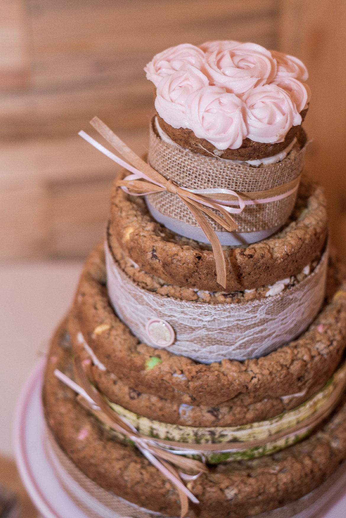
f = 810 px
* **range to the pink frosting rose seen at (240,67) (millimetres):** 543
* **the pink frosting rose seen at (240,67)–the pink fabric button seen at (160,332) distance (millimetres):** 197
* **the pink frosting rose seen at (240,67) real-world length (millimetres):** 47
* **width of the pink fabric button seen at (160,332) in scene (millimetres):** 24
